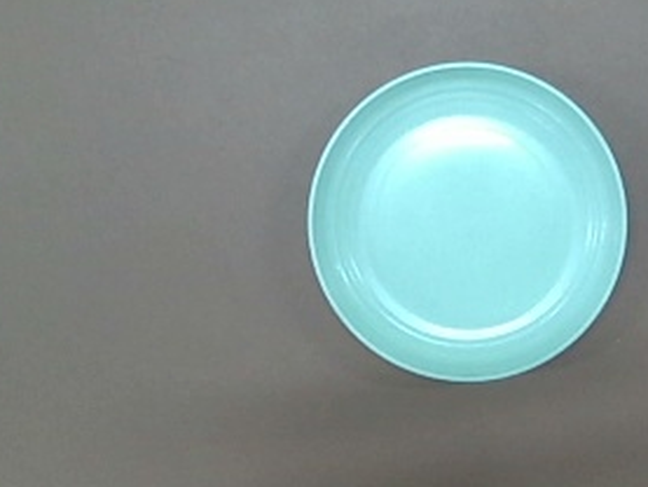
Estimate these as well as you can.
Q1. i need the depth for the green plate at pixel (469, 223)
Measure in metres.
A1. 0.575 metres.

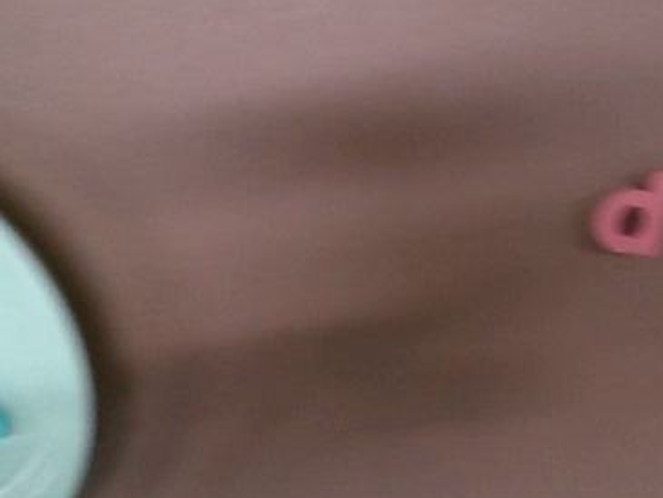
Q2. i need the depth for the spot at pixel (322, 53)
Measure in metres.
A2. 0.245 metres.

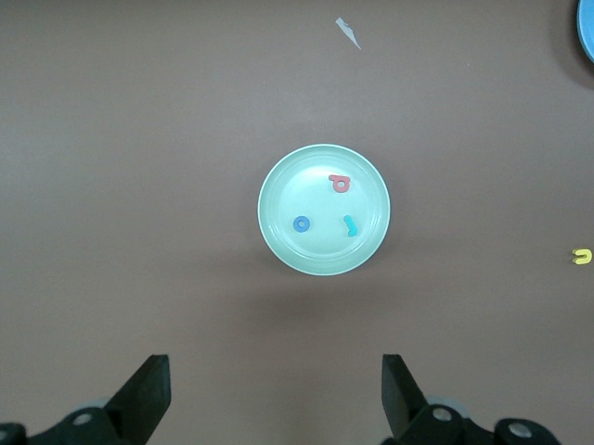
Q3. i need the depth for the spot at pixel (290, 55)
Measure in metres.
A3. 0.531 metres.

